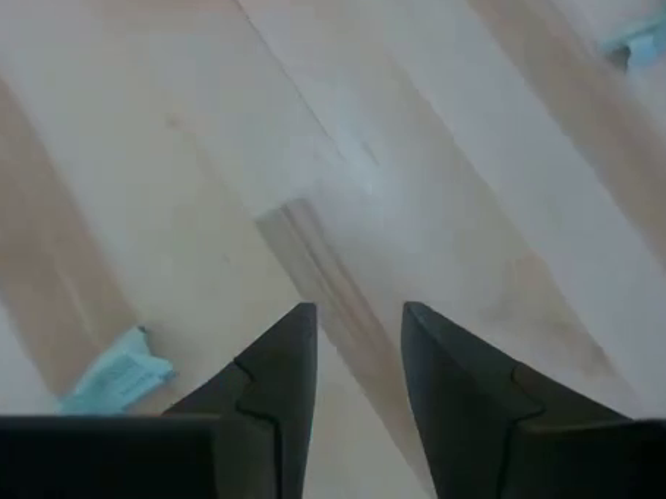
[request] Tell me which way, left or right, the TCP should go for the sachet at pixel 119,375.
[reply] left
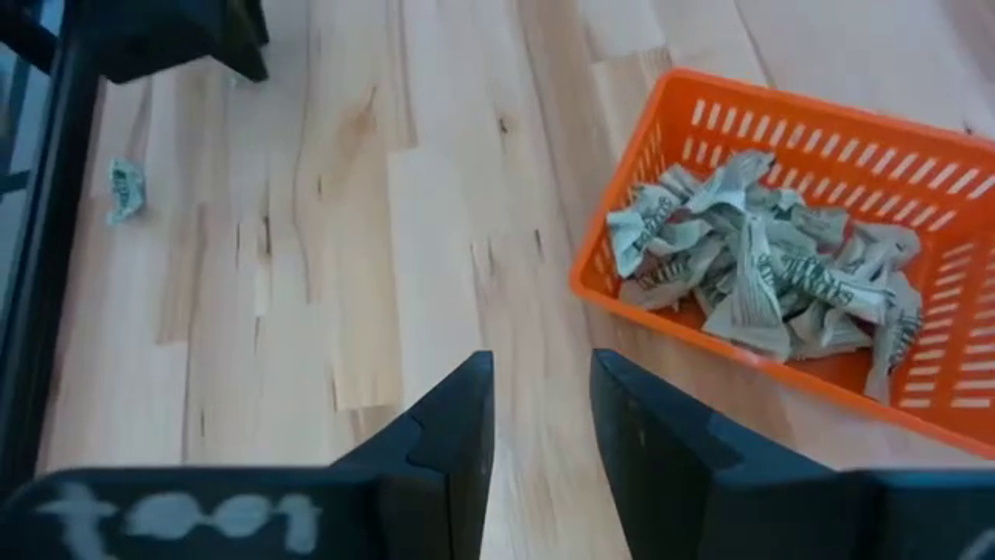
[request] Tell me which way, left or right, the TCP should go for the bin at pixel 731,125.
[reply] right
